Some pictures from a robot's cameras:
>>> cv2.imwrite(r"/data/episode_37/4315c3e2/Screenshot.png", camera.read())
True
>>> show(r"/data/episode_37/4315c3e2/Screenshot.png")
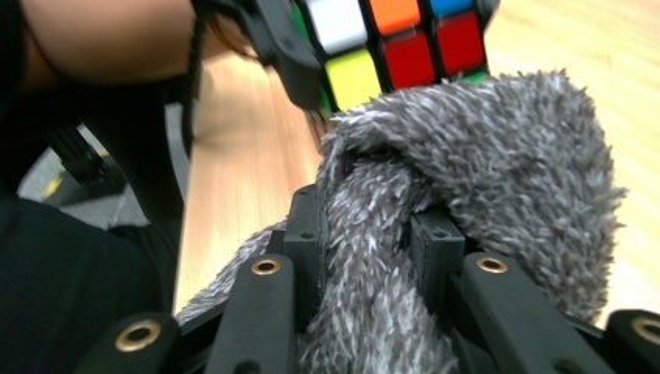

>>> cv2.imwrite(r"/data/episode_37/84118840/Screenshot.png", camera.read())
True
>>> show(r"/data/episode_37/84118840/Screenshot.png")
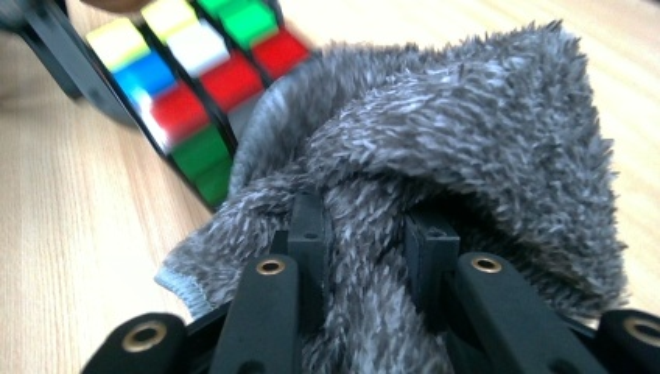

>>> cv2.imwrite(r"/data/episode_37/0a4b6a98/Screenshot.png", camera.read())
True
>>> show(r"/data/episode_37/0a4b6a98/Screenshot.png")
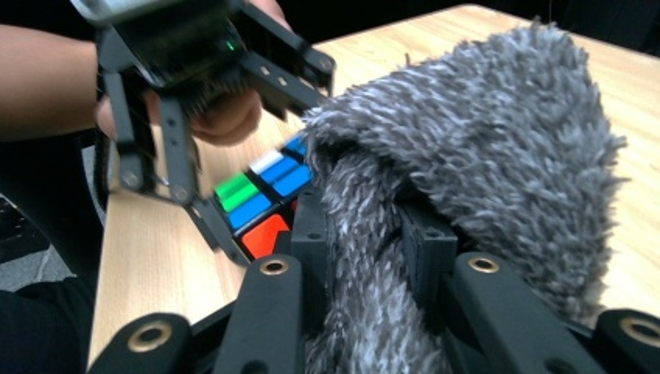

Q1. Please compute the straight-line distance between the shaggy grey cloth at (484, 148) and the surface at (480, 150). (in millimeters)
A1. 1

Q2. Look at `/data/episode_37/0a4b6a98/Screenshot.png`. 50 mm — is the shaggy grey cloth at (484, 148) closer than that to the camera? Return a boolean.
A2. False

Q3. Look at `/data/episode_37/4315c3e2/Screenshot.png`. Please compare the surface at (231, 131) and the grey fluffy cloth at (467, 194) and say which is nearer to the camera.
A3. grey fluffy cloth at (467, 194)

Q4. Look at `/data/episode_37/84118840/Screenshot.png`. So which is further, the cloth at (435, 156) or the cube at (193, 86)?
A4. cube

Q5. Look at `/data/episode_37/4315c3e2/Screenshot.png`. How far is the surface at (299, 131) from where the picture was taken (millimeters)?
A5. 314

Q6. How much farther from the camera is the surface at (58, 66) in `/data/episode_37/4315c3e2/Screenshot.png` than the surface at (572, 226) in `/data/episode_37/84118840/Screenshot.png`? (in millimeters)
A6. 223

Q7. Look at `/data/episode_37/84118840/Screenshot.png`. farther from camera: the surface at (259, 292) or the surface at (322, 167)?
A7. surface at (322, 167)

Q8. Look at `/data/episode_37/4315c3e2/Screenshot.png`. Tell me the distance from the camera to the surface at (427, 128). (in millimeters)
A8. 75

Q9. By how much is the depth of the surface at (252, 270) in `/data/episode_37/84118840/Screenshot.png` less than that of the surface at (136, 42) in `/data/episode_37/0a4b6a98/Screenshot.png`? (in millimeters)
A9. 57

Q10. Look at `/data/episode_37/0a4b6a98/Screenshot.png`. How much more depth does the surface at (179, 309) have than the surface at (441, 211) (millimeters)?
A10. 139

